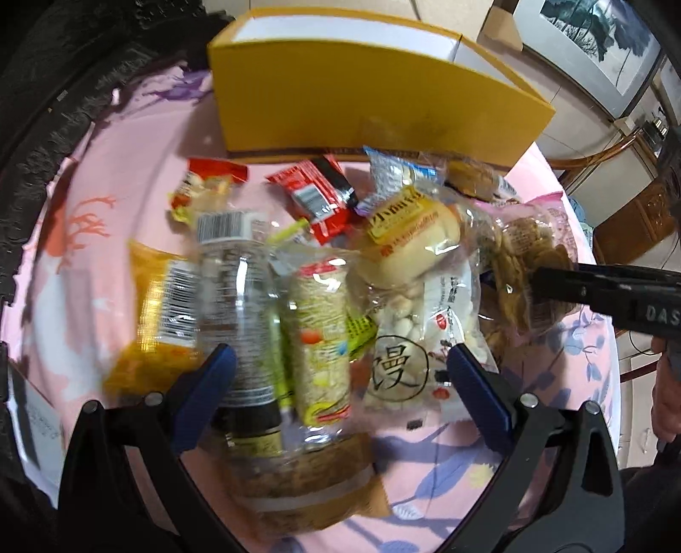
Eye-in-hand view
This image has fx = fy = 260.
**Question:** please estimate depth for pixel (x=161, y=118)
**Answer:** 9.8 in.

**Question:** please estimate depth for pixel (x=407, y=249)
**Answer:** 5.4 in.

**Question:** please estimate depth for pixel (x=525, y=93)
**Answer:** 6.1 in.

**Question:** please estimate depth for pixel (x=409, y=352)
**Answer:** 5.1 in.

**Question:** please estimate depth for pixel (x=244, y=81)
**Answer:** 5.6 in.

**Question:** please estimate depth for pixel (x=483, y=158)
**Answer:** 9.5 in.

